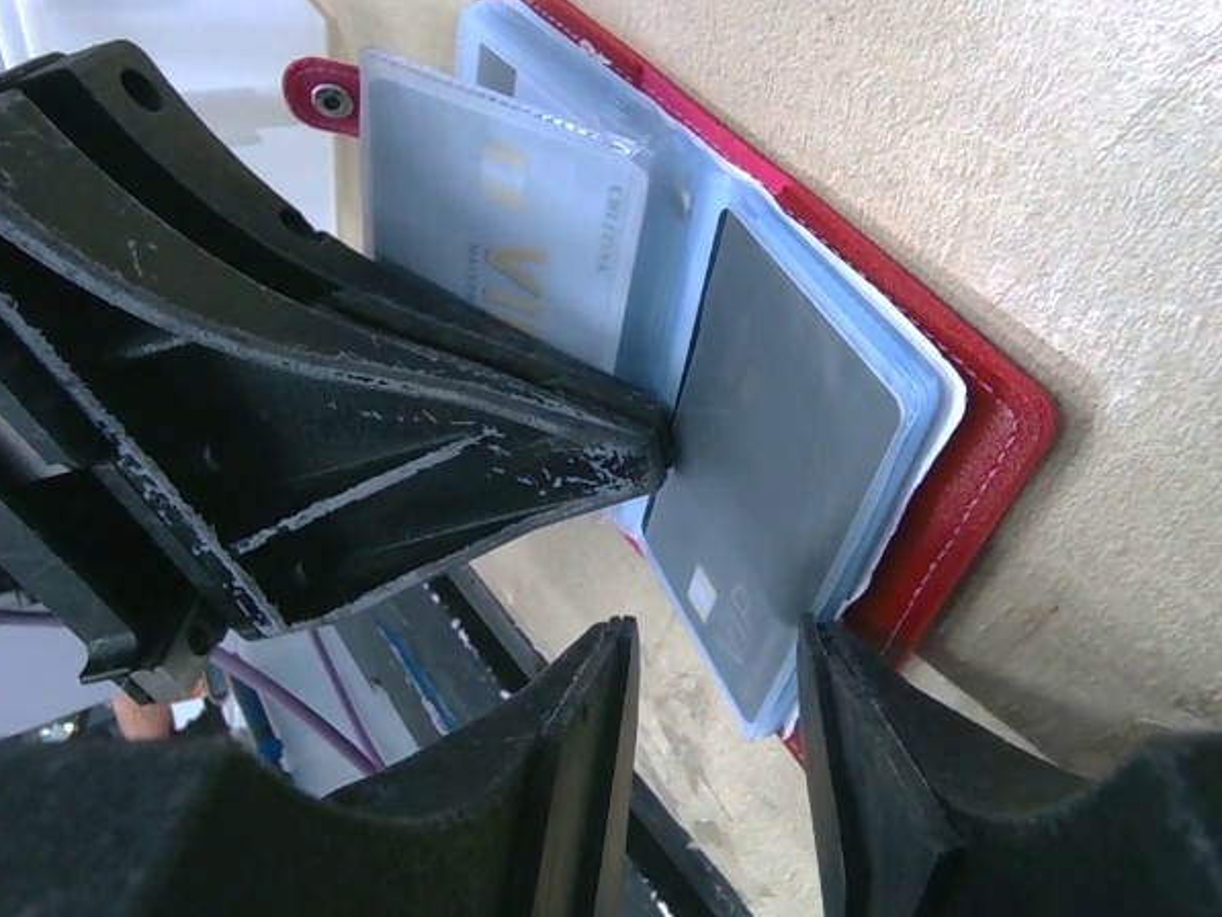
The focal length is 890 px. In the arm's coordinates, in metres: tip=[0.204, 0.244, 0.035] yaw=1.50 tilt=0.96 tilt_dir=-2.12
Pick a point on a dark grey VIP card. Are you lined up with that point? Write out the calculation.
Dark grey VIP card: pixel (789, 414)
Where the gripper would land, going straight down: (793, 619)
Error right in the image ≈ -0.003 m
Error up in the image ≈ 0.037 m
Image right, in the arm's axes = (cos(yaw), sin(yaw)) = (cos(1.50), sin(1.50)) = (0.071, 0.997)
Image up, in the arm's axes = (-sin(yaw), cos(yaw)) = (-0.997, 0.071)
Move = error right × image right + error up × image up = -0.003 × (0.071, 0.997) + 0.037 × (-0.997, 0.071) = (-0.037, 0.000) m
New position = tip + move = (0.204, 0.244) + (-0.037, 0.000) = (0.167, 0.244) m
Length of the move = √((-0.037)² + 0.000²) = 0.037 m
Lined up (within 0.02 m)? 0.037 ≥ 0.02, so no
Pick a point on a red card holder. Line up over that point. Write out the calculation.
Red card holder: pixel (1006, 430)
Where the gripper would land, going straight down: (793, 619)
Error right in the image ≈ 0.036 m
Error up in the image ≈ 0.044 m
Image right, in the arm's axes = (cos(yaw), sin(yaw)) = (cos(1.50), sin(1.50)) = (0.071, 0.997)
Image up, in the arm's axes = (-sin(yaw), cos(yaw)) = (-0.997, 0.071)
Move = error right × image right + error up × image up = 0.036 × (0.071, 0.997) + 0.044 × (-0.997, 0.071) = (-0.041, 0.039) m
New position = tip + move = (0.204, 0.244) + (-0.041, 0.039) = (0.163, 0.283) m
Length of the move = √((-0.041)² + 0.039²) = 0.057 m
Lined up already (within 0.02 m)? 0.057 ≥ 0.02, so no
